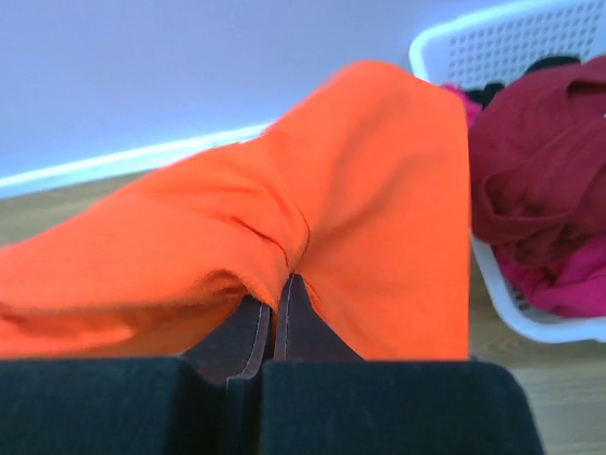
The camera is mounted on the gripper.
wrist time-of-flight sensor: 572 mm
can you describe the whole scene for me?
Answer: a gripper at the bottom of the view is pinching a bright orange cloth that drapes out to both sides. to the right there's a white plastic basket with dark red, pink and black fabric in it. behind it all is a plain pale bluish wall with a white baseboard, and the floor is brownish.
The point at x=30, y=208 and the point at x=553, y=151: which is further from the camera?
Answer: point at x=30, y=208
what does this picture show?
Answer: a dark gripper is holding up a piece of bright orange fabric, with a white basket of dark red and pink cloth off to the right.
Straight-line distance, the point at x=586, y=275 to the white basket at x=510, y=32 in cm?
Answer: 28.6
How do the point at x=524, y=210 and the white basket at x=510, y=32 compare, which is closer to the camera?
Answer: point at x=524, y=210
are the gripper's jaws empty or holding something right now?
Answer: they're closed on some cloth.
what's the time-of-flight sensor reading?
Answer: 572 mm
How far from the camera would you say the point at x=86, y=123 is in cm?
Answer: 57.0
